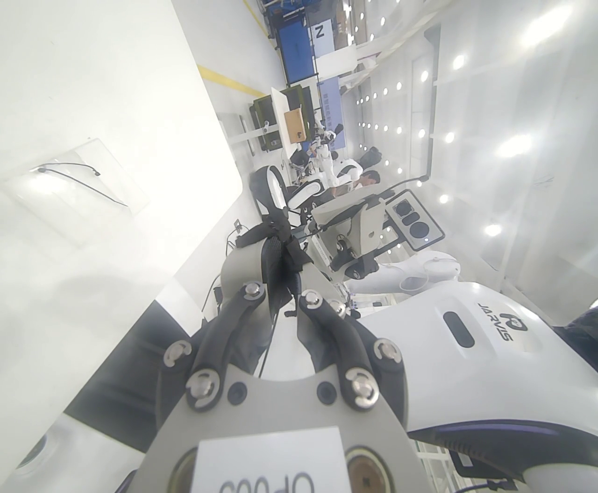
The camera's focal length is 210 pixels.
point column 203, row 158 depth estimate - 54.5 cm
